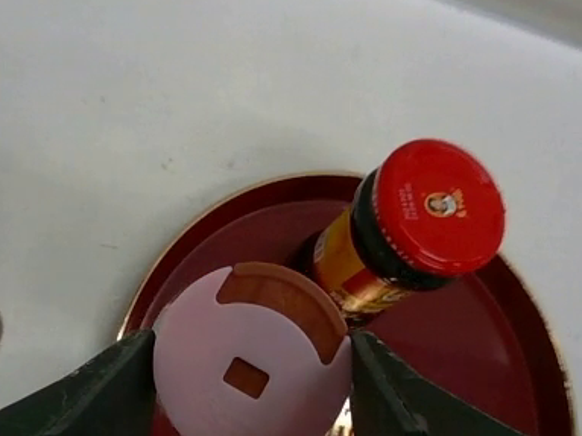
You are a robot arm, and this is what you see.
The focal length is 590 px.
1. Looking at this photo, what's the depth of the spot at pixel 544,166?
around 49.7 centimetres
2. the depth at the spot at pixel 120,116?
around 38.8 centimetres
3. How far is the spot at pixel 330,246 from the spot at pixel 403,113?
around 18.7 centimetres
4. Calculate the distance from the spot at pixel 25,85 to the spot at pixel 128,96.
around 6.3 centimetres
5. How far away does the spot at pixel 25,85 sit from the point where this was shot?
around 37.4 centimetres
6. which one is more distant the spot at pixel 403,113 or the spot at pixel 233,351
the spot at pixel 403,113
7. I'd like the distance from the camera to the spot at pixel 128,96.
around 39.5 centimetres
8. please estimate depth for the spot at pixel 330,246
around 31.9 centimetres
